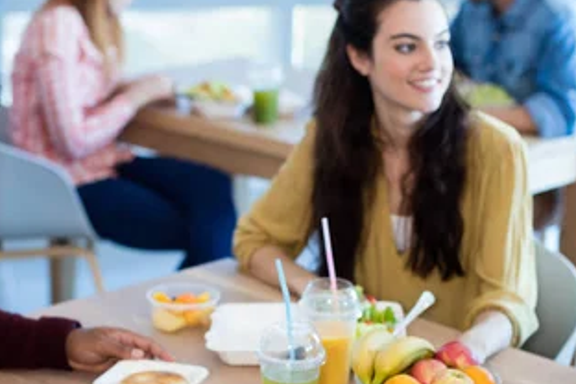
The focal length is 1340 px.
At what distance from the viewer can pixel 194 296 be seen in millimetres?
2160

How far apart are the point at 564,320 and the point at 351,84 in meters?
0.61

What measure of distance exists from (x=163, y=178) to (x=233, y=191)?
21cm

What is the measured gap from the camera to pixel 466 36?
163 inches

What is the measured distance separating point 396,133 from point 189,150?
1362 mm

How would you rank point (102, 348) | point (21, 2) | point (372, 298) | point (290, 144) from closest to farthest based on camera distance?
1. point (102, 348)
2. point (372, 298)
3. point (290, 144)
4. point (21, 2)

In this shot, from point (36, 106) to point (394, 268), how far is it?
1.56m

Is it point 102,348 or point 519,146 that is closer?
point 102,348

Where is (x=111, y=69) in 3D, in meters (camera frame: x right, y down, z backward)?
(-0.50, -0.35, -3.83)

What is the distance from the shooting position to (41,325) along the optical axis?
198 cm

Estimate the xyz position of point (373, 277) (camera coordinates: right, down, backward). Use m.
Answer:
(0.16, 0.16, -2.49)

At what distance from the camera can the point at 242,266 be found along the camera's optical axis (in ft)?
7.96

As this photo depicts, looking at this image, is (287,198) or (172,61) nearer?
(287,198)

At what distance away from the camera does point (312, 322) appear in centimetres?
193

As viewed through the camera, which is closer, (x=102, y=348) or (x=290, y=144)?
(x=102, y=348)

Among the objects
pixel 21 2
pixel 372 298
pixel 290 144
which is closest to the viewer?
pixel 372 298

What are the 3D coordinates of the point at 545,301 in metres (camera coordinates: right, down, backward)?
(0.45, 0.19, -2.37)

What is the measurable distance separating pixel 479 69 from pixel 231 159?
89 cm

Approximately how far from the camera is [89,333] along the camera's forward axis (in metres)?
1.98

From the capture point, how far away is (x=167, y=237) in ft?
12.4

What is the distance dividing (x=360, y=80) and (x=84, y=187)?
1399 mm

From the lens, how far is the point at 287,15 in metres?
5.70

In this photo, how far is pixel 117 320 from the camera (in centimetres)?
215
